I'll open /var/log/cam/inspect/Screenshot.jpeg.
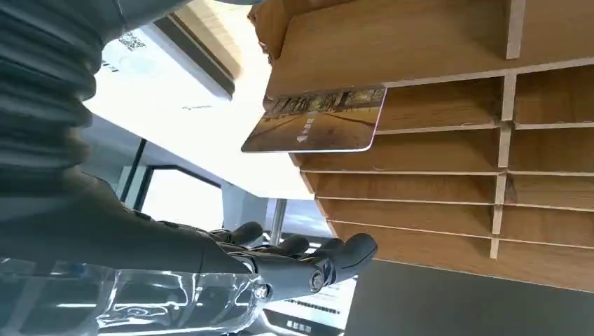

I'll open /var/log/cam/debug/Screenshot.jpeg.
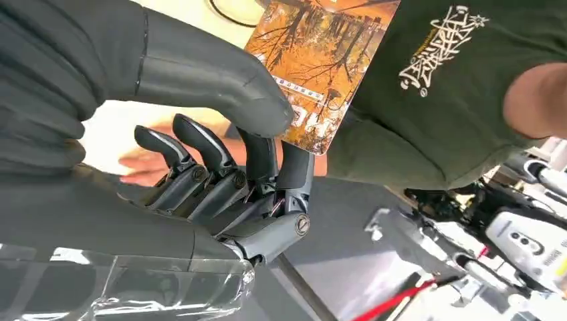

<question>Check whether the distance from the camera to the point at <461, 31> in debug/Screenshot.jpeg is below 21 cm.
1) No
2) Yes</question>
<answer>1</answer>
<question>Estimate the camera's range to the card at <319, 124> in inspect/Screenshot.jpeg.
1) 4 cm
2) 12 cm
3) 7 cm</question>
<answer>2</answer>
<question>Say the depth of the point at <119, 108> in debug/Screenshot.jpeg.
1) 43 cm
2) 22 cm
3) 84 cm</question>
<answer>1</answer>
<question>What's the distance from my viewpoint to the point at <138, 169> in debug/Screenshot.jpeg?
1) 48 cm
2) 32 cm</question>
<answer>1</answer>
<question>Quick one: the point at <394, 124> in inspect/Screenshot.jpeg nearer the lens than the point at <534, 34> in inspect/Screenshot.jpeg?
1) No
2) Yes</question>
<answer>1</answer>
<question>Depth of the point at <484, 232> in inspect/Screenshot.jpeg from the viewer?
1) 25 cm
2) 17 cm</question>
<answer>2</answer>
